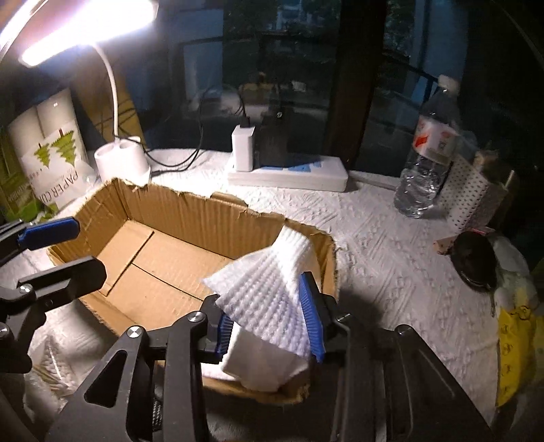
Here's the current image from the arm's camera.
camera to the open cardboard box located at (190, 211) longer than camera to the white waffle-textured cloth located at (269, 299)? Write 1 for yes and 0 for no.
1
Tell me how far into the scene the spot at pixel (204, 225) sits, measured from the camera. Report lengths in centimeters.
19.5 centimeters
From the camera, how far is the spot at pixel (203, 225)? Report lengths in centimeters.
19.6 centimeters
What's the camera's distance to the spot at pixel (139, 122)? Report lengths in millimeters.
355 millimeters
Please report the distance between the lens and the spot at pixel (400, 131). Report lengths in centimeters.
35.1 centimeters
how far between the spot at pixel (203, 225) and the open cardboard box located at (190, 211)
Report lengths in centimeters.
1.8 centimeters
